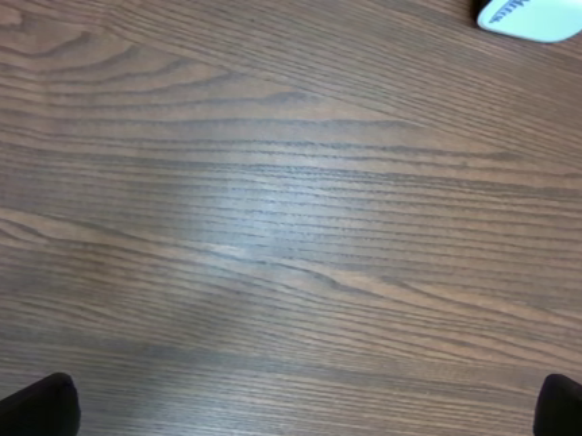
How much do the fingers need to go left or right to get in line with the white barcode scanner at (544, 20)? Answer in meters. Answer: Right by 0.186 meters.
Ignoring left-right and up-down, how far ahead of the fingers along the tool axis is the white barcode scanner at (544, 20)? Answer in meters. Answer: 0.299 meters.
Would you say the end effector should go up or down, in its camera view, to point directly at the white barcode scanner at (544, 20)? Answer: Up.
